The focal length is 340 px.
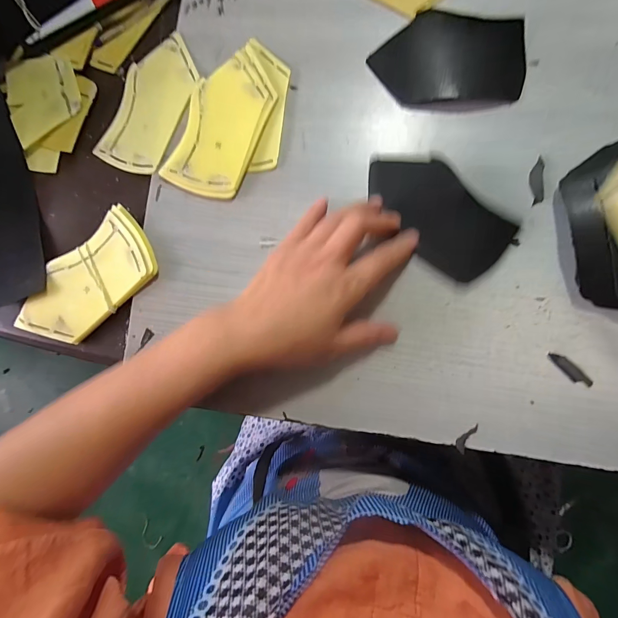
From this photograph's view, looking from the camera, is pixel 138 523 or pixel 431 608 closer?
pixel 431 608

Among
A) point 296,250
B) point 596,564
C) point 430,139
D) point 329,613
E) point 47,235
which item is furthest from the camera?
point 596,564

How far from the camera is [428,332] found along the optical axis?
0.933 ft

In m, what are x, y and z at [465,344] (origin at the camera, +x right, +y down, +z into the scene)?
(0.129, 0.029, 0.280)

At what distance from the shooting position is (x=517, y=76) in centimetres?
30.1

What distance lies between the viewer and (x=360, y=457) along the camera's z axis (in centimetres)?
37.2

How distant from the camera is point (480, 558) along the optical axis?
210mm

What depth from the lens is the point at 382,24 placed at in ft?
1.042

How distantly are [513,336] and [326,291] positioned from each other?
0.524ft

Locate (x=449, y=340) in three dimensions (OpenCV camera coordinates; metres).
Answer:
(0.117, 0.026, 0.282)

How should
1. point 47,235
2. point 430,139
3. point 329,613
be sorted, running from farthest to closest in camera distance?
point 47,235, point 430,139, point 329,613

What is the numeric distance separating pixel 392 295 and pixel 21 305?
0.348 metres

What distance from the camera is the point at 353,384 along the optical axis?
286mm

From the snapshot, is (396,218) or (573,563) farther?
(573,563)

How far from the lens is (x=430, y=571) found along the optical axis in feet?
0.626

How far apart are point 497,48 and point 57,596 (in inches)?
19.96

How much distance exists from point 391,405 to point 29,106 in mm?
462

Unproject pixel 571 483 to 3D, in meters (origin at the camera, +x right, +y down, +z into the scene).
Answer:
(0.797, 0.530, 1.031)

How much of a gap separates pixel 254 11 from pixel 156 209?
0.727 feet

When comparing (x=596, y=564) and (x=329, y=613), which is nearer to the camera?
(x=329, y=613)

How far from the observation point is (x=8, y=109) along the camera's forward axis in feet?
1.159

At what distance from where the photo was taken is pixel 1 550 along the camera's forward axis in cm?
19.4

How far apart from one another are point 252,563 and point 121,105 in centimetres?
41.3
